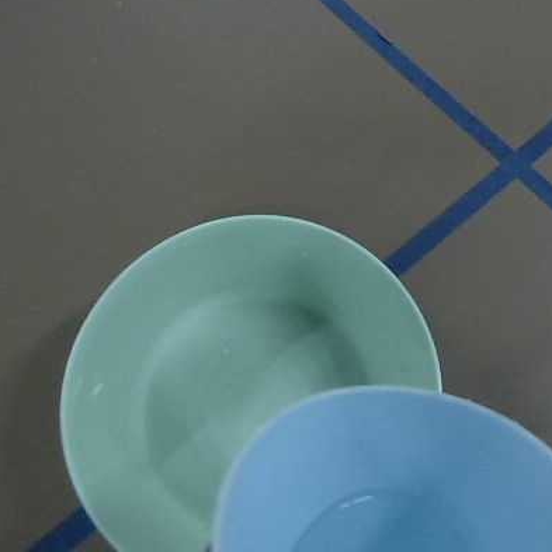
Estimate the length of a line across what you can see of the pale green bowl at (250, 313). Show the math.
True size ≈ 12.0 cm
Edges: (70, 472), (379, 262)
Size in the image = √((379 - 70)² + (472 - 262)²) = 374 px
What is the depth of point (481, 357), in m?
0.261
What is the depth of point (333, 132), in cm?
30.5
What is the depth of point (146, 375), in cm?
23.8
